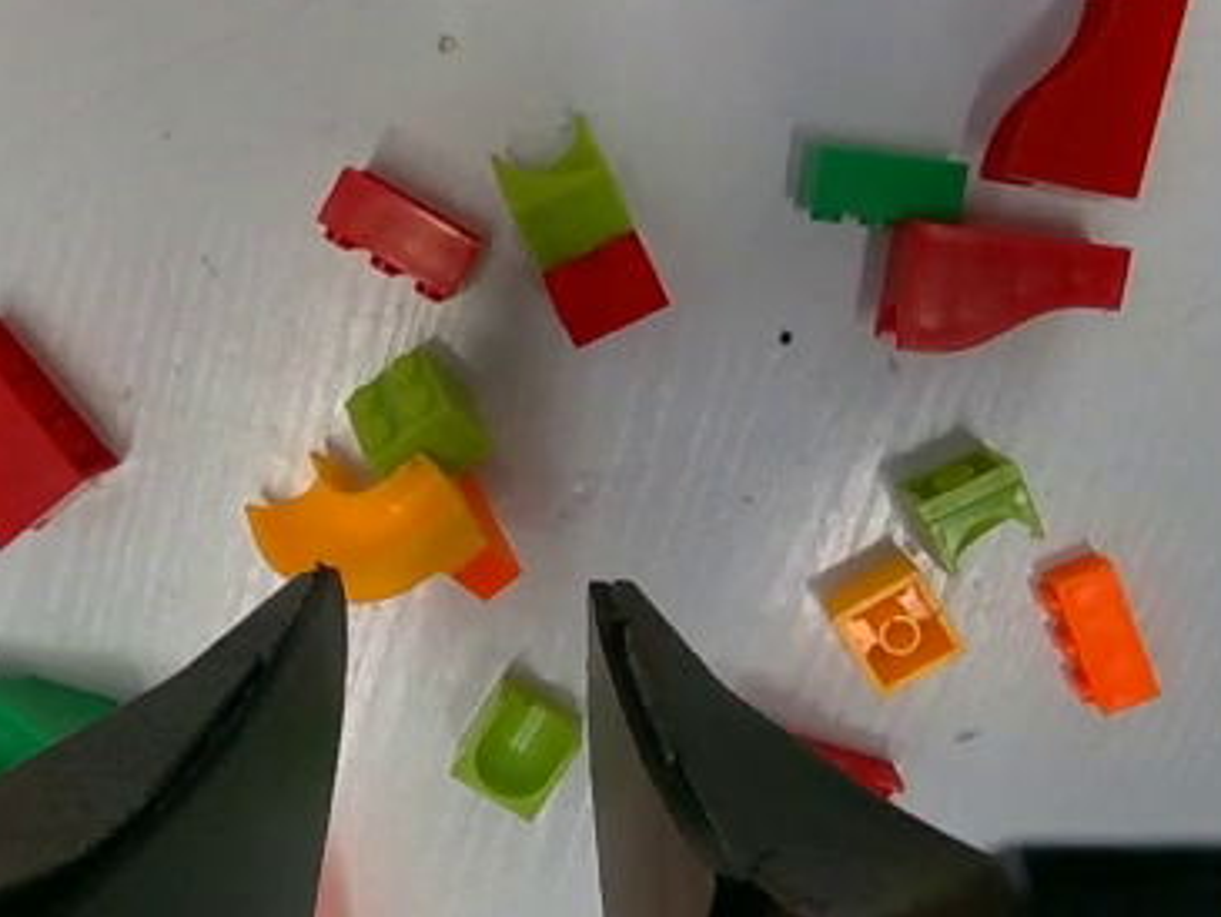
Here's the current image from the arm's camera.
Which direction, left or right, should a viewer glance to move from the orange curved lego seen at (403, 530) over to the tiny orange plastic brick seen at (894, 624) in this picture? right
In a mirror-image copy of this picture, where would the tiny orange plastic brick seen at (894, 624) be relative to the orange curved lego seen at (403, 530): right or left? left
